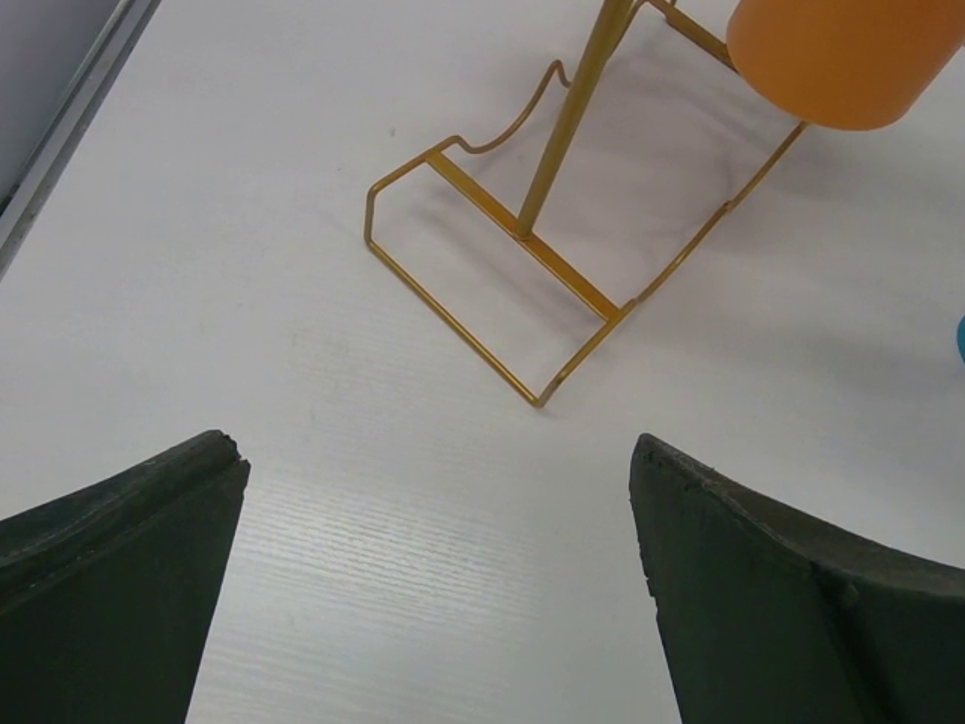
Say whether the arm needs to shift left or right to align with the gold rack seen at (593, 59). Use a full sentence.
From the hand's current position, the gold rack is to the right.

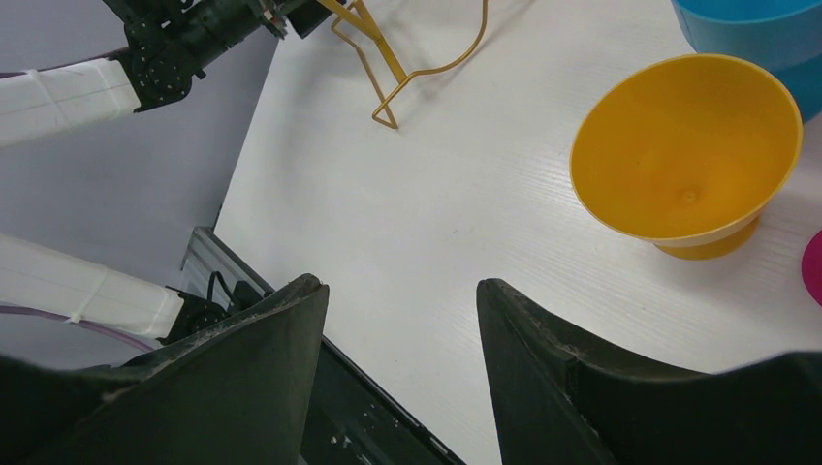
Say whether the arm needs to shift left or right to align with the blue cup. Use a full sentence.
From the hand's current position, the blue cup is to the right.

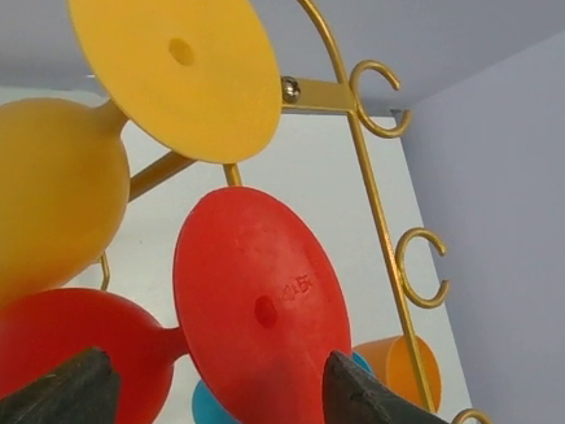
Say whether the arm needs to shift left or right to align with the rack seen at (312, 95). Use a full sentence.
From the hand's current position, the rack is to the right.

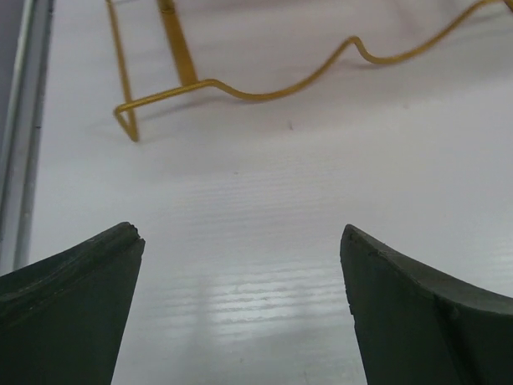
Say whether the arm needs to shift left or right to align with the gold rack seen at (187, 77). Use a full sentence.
From the hand's current position, the gold rack is to the left.

